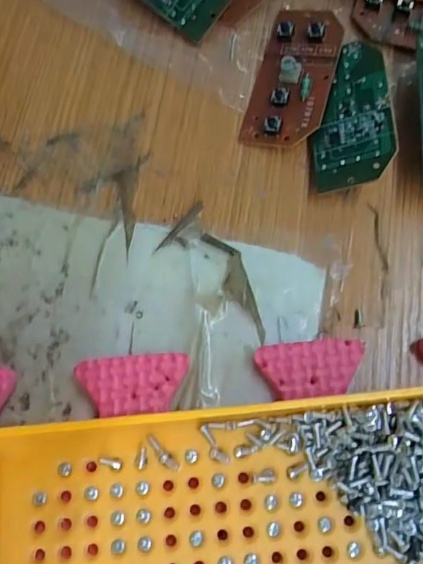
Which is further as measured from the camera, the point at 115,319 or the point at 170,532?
the point at 115,319

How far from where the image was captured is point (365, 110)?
0.177m

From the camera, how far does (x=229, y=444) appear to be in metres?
0.142

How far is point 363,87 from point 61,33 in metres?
0.121

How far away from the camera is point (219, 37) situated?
199 mm

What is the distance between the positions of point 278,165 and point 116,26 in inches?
3.39

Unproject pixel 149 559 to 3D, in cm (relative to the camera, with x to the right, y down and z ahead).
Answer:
(-1.6, 7.4, 13.5)

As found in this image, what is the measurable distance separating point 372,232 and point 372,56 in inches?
2.54

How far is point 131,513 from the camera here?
0.138 m

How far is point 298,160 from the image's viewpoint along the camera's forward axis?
185 mm

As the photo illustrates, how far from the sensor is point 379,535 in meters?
0.133

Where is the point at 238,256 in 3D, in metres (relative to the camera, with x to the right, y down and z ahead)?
(0.009, -0.009, 0.173)

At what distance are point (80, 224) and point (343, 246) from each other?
0.094 meters

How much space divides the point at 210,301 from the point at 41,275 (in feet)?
0.194

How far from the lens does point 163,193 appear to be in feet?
0.605

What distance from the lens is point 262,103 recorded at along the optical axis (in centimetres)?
18.9

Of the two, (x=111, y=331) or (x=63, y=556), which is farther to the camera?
(x=111, y=331)

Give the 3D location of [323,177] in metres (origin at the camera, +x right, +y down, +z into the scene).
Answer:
(0.040, -0.037, 0.177)

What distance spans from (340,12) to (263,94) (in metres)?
0.050

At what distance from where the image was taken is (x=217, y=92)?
191 mm

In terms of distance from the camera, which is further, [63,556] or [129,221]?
[129,221]
